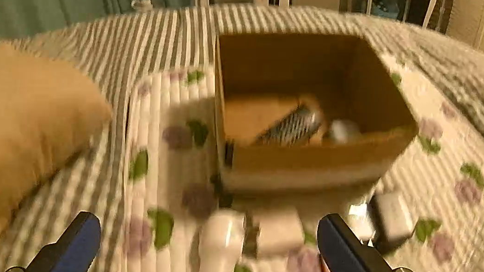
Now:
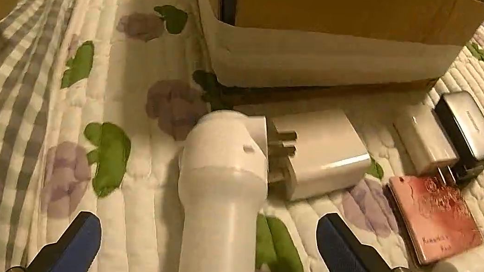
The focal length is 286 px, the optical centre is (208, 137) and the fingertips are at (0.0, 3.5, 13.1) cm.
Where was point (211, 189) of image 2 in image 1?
[214, 251]
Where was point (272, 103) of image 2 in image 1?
[256, 200]
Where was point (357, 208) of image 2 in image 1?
[296, 264]
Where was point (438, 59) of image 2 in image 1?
[376, 168]
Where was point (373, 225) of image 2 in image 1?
out of view
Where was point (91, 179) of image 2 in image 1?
[152, 241]
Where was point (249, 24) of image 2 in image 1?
[239, 172]
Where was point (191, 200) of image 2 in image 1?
[204, 255]
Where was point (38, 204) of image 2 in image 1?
[121, 251]
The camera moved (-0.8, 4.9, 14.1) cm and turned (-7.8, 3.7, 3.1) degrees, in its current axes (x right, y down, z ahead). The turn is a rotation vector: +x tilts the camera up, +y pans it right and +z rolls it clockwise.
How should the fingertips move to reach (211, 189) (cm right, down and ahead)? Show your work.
Same point in image 1: (214, 251)
Lens distortion: too large to triangulate
Estimated depth ≈ 11.9 cm
Right of the camera = (x − centre x) × depth ÷ focal length = (211 − 208) × 11.9 ÷ 286 = 0.1 cm
Down from the camera = (y − centre y) × depth ÷ focal length = (189 − 137) × 11.9 ÷ 286 = 2.2 cm
Offset = (right, down, depth) − fingertips = (0.1, 2.2, 11.9) − (0.0, 3.5, 13.1) = (0.1, -1.3, -1.2) cm
Between the fingers? maybe
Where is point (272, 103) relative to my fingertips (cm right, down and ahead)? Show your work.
Same point in image 1: (256, 200)
Lens distortion: small
With the camera's turn undone = (256, 200) rotated by (7.8, -3.7, -3.1) degrees = (239, 158)
Shift in y = 158 − 103 = 55 px
Pixels from centre = 158 − 137 = 21 px
Depth = (focal length × move down − pixels from centre × move ahead) ÷ shift = (286 × 4.9 − 21 × 14.1) ÷ 55 = (1401.4 − 296.1) ÷ 55 = 1105.3 ÷ 55 = 20.1 cm
Right of the camera = (x − centre x) × depth ÷ focal length = (272 − 208) × 20.1 ÷ 286 = 4.5 cm
Down from the camera = (y − centre y) × depth ÷ focal length = (103 − 137) × 20.1 ÷ 286 = -2.4 cm
Offset = (right, down, depth) − fingertips = (4.5, -2.4, 20.1) − (0.0, 3.5, 13.1) = (4.5, -5.9, 7.0) cm
Between the fingers? no
